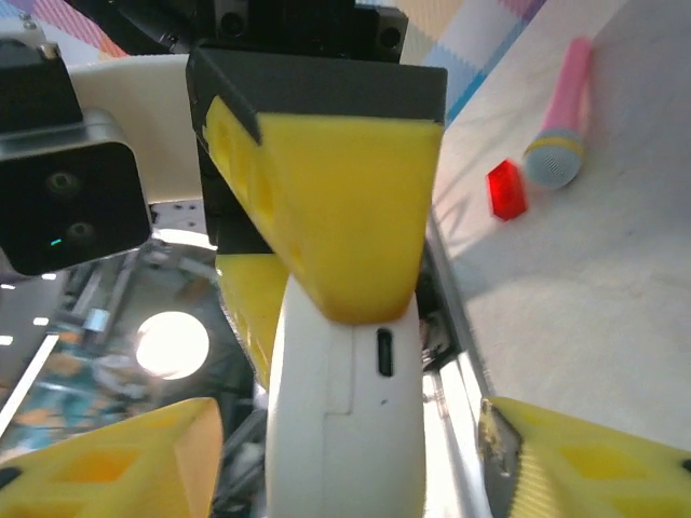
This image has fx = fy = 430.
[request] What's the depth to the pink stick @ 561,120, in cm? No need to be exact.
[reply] Looks like 40 cm.
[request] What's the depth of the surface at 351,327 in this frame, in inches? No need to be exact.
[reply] Looks like 3 in.
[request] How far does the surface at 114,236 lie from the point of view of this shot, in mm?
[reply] That's 136 mm.
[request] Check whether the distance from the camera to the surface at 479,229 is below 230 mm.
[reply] no
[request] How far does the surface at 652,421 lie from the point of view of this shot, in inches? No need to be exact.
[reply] I'd estimate 11 in.
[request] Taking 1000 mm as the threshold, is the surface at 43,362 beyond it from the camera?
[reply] yes
